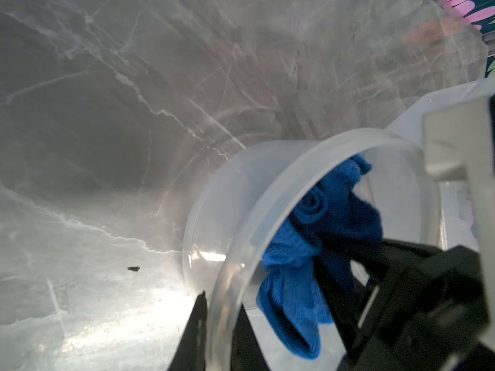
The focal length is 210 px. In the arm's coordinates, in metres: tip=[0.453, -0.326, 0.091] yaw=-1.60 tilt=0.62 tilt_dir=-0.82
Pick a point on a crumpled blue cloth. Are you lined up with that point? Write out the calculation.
Crumpled blue cloth: pixel (297, 298)
Going straight down, the gripper lands at: (180, 254)
Error right in the picture ≈ 0.062 m
Error up in the picture ≈ -0.019 m
Picture right, in the arm's axes = (cos(yaw), sin(yaw)) = (cos(-1.60), sin(-1.60)) = (-0.029, -1.000)
Picture up, in the arm's axes = (-sin(yaw), cos(yaw)) = (1.000, -0.029)
Move = error right × picture right + error up × picture up = 0.062 × (-0.029, -1.000) + (-0.019) × (1.000, -0.029) = (-0.021, -0.061) m
New position = tip + move = (0.453, -0.326) + (-0.021, -0.061) = (0.432, -0.387) m
Length of the move = √((-0.021)² + (-0.061)²) = 0.065 m
Lined up (within 0.02 m)? 0.065 ≥ 0.02, so no
